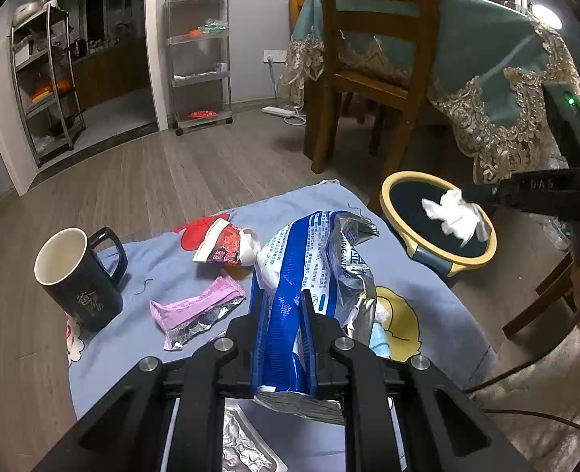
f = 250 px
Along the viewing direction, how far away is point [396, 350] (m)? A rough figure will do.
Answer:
approx. 0.25 meters
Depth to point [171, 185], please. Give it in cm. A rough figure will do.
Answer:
approx. 86 centimeters
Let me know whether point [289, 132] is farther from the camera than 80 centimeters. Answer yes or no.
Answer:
yes
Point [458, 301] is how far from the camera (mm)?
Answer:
approx. 289 millimeters
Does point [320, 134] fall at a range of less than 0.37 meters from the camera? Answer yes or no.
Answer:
no
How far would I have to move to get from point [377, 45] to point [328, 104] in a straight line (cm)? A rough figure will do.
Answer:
approx. 30 centimeters
